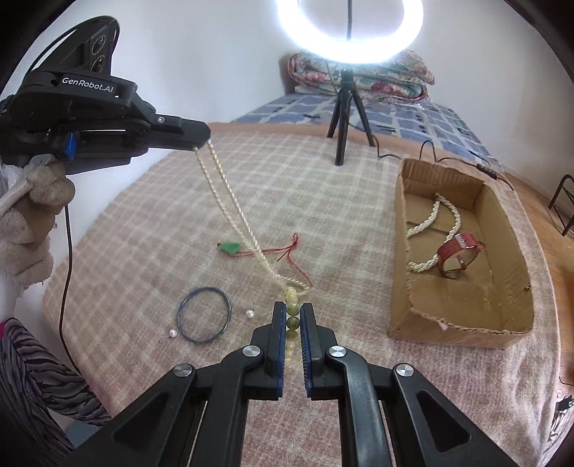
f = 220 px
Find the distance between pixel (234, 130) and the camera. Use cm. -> 59.0 centimeters
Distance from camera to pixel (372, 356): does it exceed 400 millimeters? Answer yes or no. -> no
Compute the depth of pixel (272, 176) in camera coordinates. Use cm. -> 39.0 centimeters
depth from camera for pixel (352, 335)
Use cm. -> 20.0 centimeters
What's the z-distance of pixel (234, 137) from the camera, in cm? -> 54.4 centimeters
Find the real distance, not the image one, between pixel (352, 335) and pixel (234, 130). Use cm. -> 63.6 centimeters
